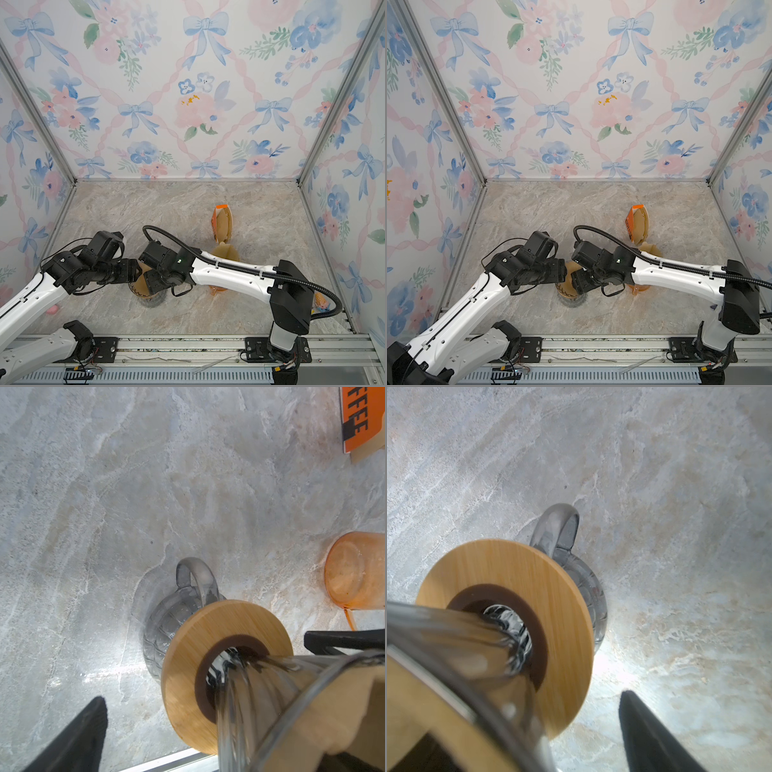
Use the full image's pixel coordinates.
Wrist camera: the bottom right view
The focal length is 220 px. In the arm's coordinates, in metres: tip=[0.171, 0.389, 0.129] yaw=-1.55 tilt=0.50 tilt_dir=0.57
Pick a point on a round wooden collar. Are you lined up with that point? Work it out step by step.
Round wooden collar: pixel (522, 567)
Going straight down, the gripper lands at: (550, 694)
Error right in the picture ≈ -0.012 m
Error up in the picture ≈ 0.055 m
Picture right, in the arm's axes = (cos(yaw), sin(yaw)) = (cos(-1.55), sin(-1.55)) = (0.021, -1.000)
Picture up, in the arm's axes = (-sin(yaw), cos(yaw)) = (1.000, 0.021)
Move = error right * picture right + error up * picture up = -0.012 * (0.021, -1.000) + 0.055 * (1.000, 0.021) = (0.055, 0.013) m
Target = tip + move = (0.171, 0.389) + (0.055, 0.013) = (0.226, 0.402) m
Distance to move = sqrt(0.055^2 + 0.013^2) = 0.057 m
Lined up (within 0.02 m)? 0.057 >= 0.02, so no
